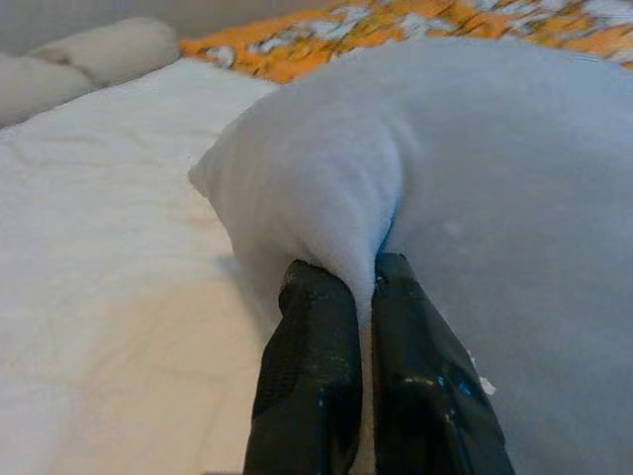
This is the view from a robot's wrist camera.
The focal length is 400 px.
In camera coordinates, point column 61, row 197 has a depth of 54.6 cm.
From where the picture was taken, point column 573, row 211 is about 10.1 cm away.
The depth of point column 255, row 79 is 78.6 cm.
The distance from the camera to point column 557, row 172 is 10.9 cm.
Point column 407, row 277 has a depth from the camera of 7.8 cm.
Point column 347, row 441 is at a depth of 6.5 cm.
